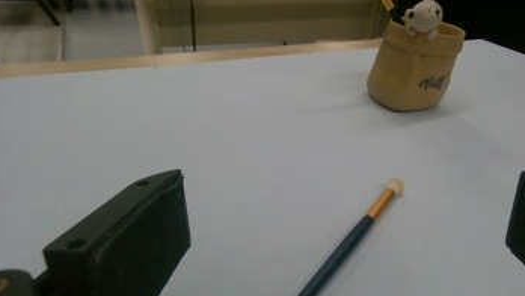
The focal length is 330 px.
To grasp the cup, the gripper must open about 0.08 m.
